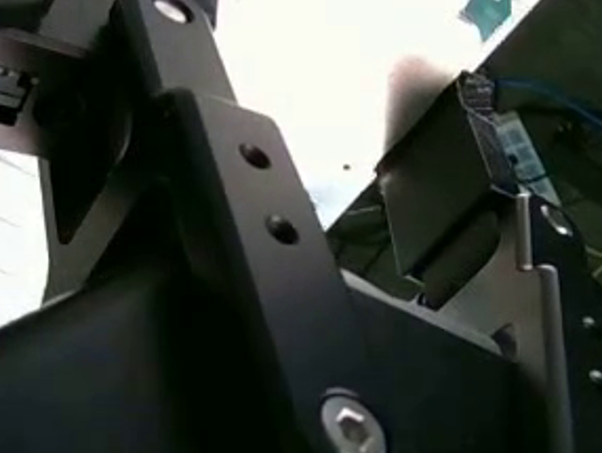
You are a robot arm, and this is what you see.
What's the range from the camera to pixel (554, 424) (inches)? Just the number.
3.5
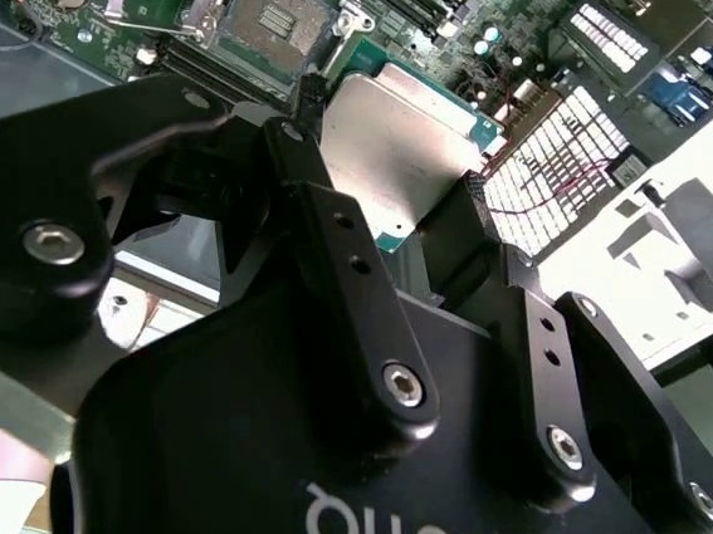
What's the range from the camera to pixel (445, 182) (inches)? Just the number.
6.2
